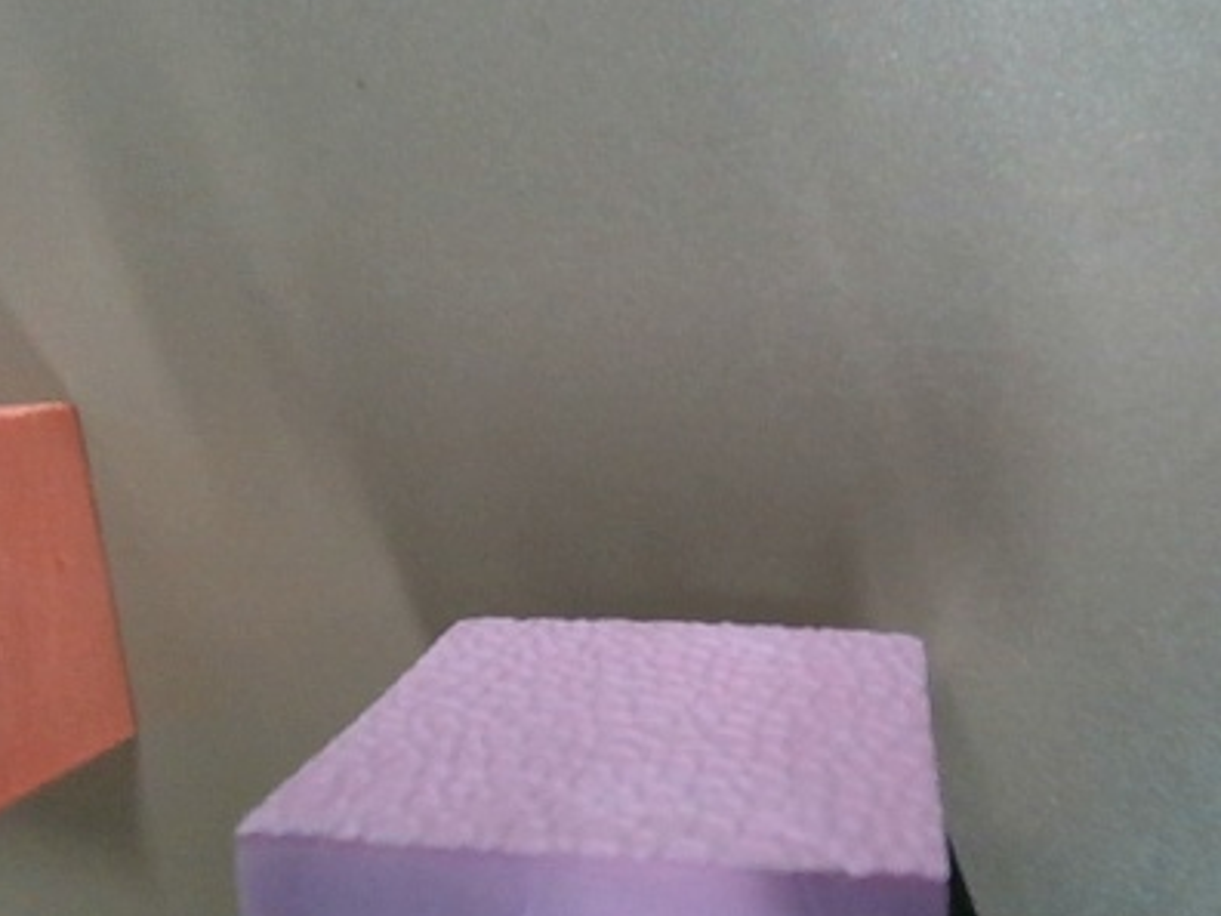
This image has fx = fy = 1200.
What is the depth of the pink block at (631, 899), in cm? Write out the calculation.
Physical span ≈ 6.0 cm
Opposite edges: (245, 899), (945, 899)
Span in pixels = 945 - 245 = 700 px
Distance from the camera = focal length · physical span / span in pixels = 1200 · 6.0 / 700 = 10.3 cm
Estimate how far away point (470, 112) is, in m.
0.185
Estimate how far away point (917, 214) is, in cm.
17.3
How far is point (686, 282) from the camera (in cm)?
18.2
